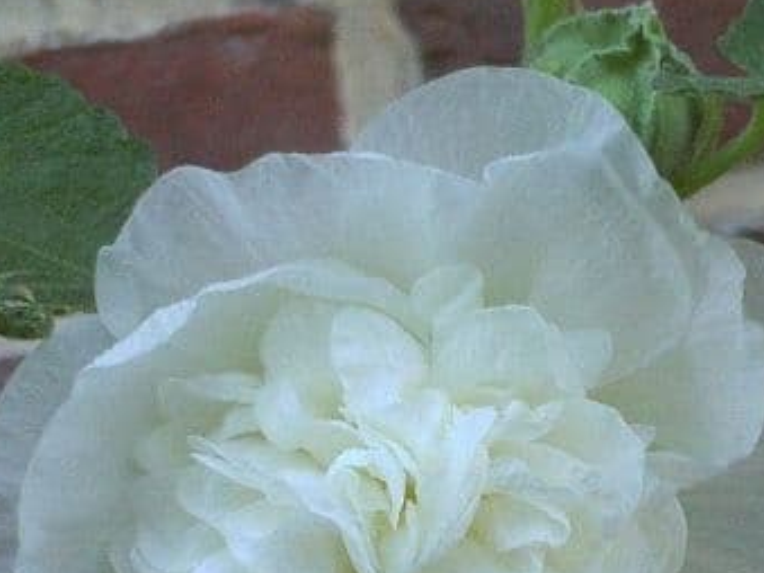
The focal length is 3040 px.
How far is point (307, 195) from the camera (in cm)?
32.7
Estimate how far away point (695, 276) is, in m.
0.33
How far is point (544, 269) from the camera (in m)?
0.33
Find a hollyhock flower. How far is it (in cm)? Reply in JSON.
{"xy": [418, 524], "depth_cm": 32.6}
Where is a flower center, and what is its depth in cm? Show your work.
Location: (402, 558)
Edge pixels: (118, 553), (677, 562)
Apparent size = sqrt((677 - 118)**2 + (562 - 553)**2) = 559 px
Real size ~ 6.1 cm
Depth = focal length * real size / apparent size = 3040 * 6.1 / 559 = 33.2 cm
